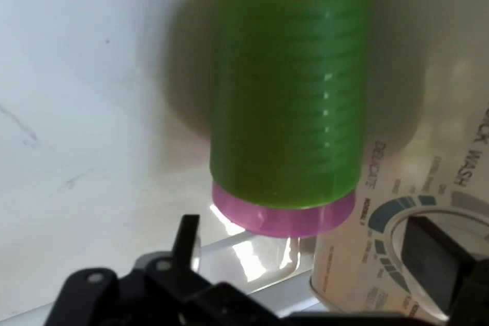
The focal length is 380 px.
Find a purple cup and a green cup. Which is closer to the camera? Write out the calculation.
Purple cup: pixel (283, 219), depth ≈ 17.3 cm
Green cup: pixel (289, 113), depth ≈ 14.9 cm
Compare the depths: 14.9 < 17.3
Answer: green cup
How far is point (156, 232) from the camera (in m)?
0.252
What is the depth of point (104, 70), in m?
0.170
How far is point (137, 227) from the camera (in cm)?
24.2
